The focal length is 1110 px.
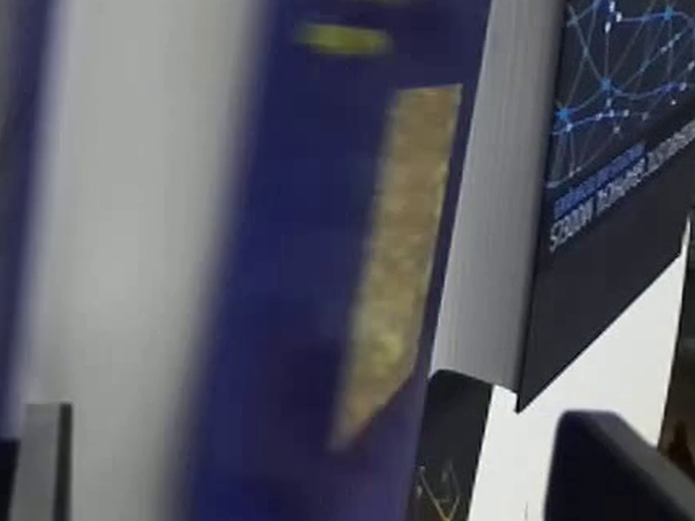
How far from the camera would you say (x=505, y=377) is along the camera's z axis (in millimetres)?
484

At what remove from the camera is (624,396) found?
0.827 metres

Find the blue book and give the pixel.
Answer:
(114,228)

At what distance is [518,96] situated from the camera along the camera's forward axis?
0.435 metres

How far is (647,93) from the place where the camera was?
52.2 cm

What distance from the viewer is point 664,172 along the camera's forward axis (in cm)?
58.0

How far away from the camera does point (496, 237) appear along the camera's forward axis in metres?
0.460

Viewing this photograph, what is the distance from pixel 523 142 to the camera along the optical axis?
0.440 meters
